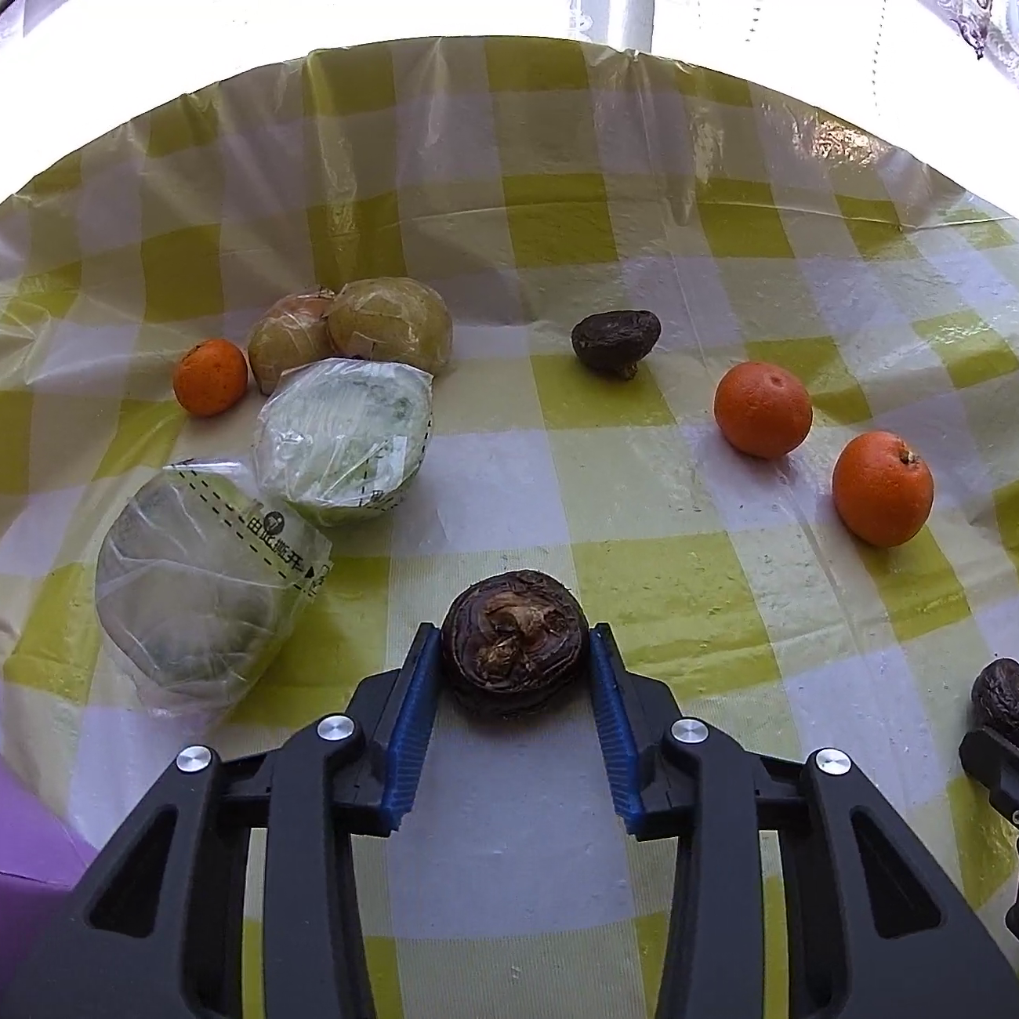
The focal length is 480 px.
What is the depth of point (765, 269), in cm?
22.5
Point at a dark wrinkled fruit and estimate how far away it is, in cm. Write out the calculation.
Position in the image: (516, 631)
Opposite edges: (514, 571), (514, 716)
Span in the image = 716 − 571 = 145 px
Physical span ≈ 3.6 cm
Depth = focal length × physical span / span in the image = 480 × 3.6 / 145 = 11.9 cm
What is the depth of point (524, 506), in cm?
16.5
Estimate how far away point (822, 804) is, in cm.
5.3
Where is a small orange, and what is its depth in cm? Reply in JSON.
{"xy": [883, 483], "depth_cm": 13.8}
